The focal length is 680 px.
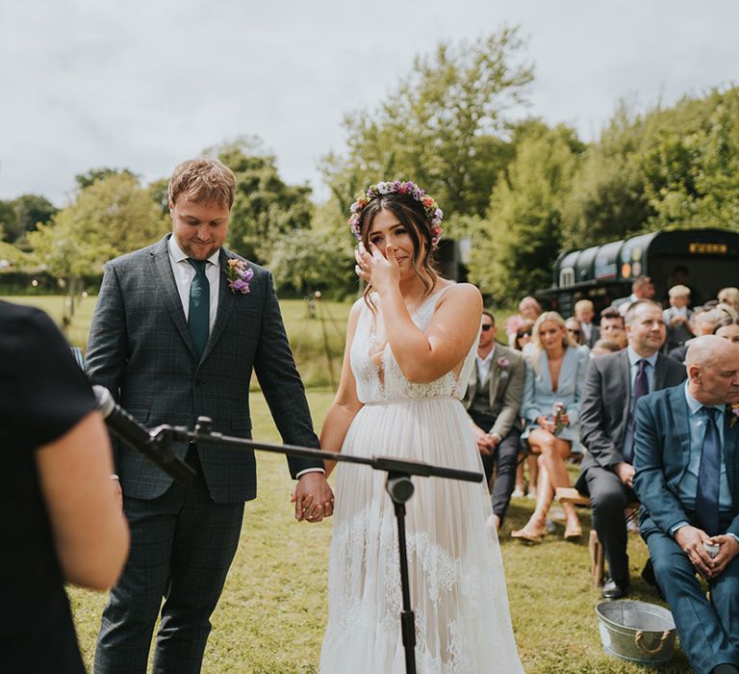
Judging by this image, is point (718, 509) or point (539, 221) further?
point (539, 221)

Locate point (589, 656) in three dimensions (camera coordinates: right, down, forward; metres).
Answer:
(1.32, 1.92, 4.11)

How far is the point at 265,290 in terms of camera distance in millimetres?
3004

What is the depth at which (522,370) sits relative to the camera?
7.07 m

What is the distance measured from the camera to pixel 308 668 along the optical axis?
12.7 feet

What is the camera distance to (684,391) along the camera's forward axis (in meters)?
4.34

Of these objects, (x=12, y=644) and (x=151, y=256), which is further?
(x=151, y=256)

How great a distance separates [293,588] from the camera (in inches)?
198

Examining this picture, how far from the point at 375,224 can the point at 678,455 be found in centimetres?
259

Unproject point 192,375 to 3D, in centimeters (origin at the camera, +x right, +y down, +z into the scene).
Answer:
(-70, 15, 270)

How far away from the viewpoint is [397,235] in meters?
2.98

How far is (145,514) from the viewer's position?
2584 millimetres

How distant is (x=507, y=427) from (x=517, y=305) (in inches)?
964

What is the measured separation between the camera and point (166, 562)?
8.68 feet

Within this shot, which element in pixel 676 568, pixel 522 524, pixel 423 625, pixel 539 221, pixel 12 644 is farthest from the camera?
pixel 539 221

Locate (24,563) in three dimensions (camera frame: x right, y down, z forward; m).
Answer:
(-0.56, 0.37, 1.11)

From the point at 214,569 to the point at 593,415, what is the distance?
12.6 ft

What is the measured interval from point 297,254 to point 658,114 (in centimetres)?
1956

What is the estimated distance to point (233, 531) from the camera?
2801 millimetres

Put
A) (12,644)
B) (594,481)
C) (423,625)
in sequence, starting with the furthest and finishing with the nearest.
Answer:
1. (594,481)
2. (423,625)
3. (12,644)

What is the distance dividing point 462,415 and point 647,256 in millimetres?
11261

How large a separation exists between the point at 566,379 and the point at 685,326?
3614 mm

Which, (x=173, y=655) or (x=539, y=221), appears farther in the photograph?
(x=539, y=221)
